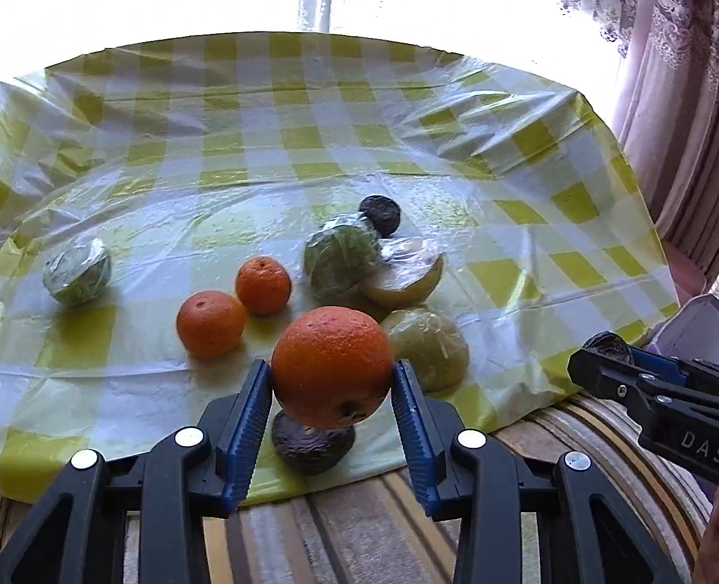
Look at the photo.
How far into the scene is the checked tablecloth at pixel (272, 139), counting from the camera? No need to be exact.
478 mm or so.
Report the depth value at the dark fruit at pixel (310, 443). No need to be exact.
151 mm, roughly.
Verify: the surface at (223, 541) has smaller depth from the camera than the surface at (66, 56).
Yep.
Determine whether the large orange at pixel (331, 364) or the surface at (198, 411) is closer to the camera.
The large orange at pixel (331, 364) is closer to the camera.
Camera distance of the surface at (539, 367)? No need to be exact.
229 mm from the camera.
